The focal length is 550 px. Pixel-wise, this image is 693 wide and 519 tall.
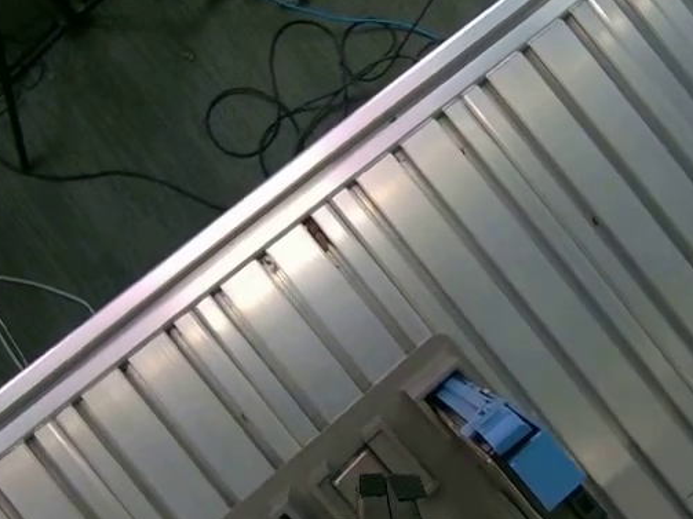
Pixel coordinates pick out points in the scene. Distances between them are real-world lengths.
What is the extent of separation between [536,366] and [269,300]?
0.19 meters

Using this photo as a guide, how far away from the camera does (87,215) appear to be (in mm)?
1207

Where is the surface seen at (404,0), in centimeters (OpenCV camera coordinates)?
(13.4, -59.7, 128.7)

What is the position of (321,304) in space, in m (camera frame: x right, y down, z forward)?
(-0.017, 0.032, 0.378)

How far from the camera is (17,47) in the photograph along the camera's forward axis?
1.23m

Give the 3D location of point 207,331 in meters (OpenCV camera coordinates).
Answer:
(-0.096, 0.050, 0.376)

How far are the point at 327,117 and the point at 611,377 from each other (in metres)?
0.98

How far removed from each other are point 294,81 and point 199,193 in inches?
13.01

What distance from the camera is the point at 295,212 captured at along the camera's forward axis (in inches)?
15.06

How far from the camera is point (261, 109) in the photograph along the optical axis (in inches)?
49.01

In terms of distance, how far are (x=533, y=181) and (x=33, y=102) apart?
1.21m

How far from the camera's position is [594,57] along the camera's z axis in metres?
0.40

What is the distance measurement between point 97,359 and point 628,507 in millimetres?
383

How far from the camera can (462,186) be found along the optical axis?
15.32 inches

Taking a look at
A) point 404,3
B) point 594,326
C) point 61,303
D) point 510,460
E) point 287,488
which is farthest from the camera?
point 404,3

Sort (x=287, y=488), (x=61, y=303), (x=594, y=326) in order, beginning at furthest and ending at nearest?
(x=61, y=303) > (x=594, y=326) > (x=287, y=488)

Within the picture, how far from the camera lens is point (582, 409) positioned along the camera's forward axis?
0.38 metres

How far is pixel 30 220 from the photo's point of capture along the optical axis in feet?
3.95

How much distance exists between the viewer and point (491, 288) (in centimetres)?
38.3

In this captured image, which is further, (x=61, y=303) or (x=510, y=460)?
(x=61, y=303)

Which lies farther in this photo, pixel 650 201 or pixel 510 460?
pixel 650 201

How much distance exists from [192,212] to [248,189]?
0.13 metres

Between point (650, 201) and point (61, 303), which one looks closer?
point (650, 201)
